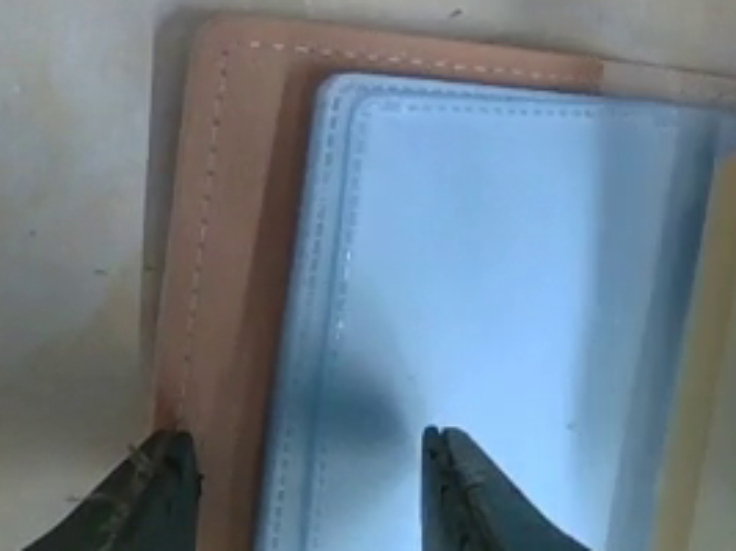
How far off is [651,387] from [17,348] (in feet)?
0.305

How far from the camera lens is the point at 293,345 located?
0.150 metres

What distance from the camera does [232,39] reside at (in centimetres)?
14.1

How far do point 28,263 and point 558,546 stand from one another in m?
0.070

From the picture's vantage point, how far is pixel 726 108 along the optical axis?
0.592ft

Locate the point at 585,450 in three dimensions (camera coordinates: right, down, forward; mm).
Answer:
(32, 26, 176)

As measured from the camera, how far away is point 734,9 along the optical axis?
0.586ft

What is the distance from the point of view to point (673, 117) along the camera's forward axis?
0.171 m

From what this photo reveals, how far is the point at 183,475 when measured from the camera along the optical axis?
0.132 metres

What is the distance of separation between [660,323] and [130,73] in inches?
3.40

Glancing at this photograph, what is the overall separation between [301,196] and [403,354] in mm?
26

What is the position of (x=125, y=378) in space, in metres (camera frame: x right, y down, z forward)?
(-0.031, 0.013, 0.148)

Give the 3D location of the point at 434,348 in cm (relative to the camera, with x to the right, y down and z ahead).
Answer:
(0.9, 1.0, 15.9)

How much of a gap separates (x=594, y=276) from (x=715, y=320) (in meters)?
0.020

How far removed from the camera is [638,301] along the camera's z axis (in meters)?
0.175

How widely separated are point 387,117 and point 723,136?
5.7 cm

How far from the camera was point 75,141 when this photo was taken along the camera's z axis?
0.451 ft

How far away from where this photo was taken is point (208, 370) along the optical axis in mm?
149
